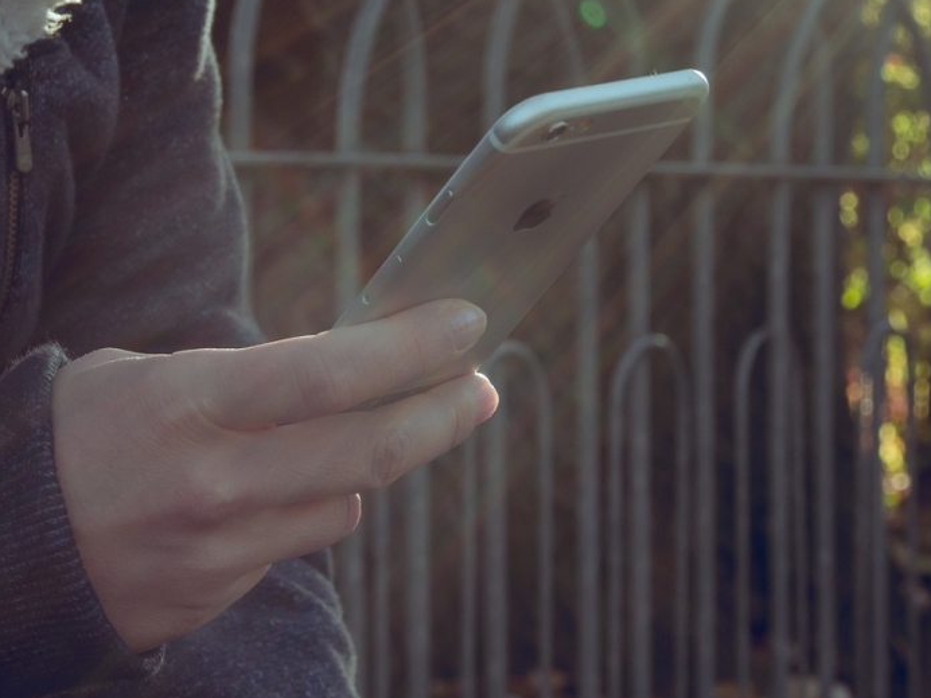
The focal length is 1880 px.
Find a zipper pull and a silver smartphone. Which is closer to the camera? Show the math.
Zipper pull: pixel (20, 127), depth ≈ 57.0 cm
Silver smartphone: pixel (529, 202), depth ≈ 49.2 cm
Comparison: 49.2 < 57.0
Answer: silver smartphone
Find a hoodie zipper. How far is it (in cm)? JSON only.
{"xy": [14, 188], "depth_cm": 57.5}
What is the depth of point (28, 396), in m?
0.483
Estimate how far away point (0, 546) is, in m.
0.475
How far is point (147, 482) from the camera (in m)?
0.459
